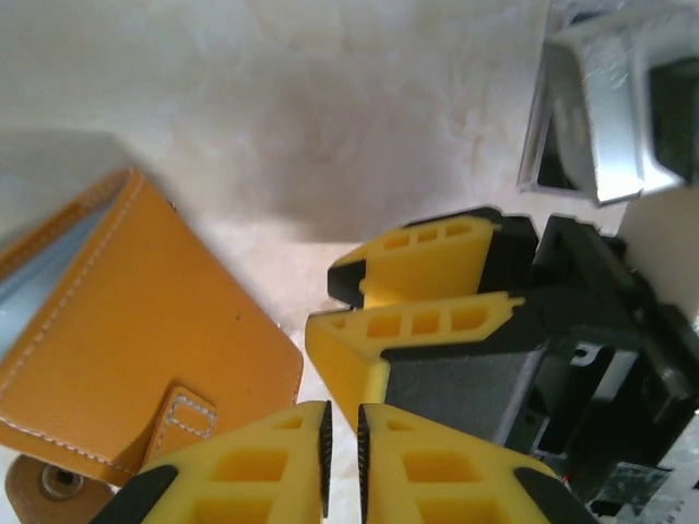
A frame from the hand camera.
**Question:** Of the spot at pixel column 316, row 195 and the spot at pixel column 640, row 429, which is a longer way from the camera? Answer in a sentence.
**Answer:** In this photo, of the spot at pixel column 316, row 195 and the spot at pixel column 640, row 429, the more distant one is the spot at pixel column 316, row 195.

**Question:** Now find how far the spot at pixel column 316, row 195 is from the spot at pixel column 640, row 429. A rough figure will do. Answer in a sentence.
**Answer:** From the spot at pixel column 640, row 429 to the spot at pixel column 316, row 195 it is 13 cm.

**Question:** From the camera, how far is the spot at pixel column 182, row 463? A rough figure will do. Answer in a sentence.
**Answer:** The distance from the camera to the spot at pixel column 182, row 463 is 6 cm.

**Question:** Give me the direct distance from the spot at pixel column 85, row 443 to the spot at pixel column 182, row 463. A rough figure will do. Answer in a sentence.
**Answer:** Taking depth into account, the spot at pixel column 85, row 443 and the spot at pixel column 182, row 463 are 5 cm apart.

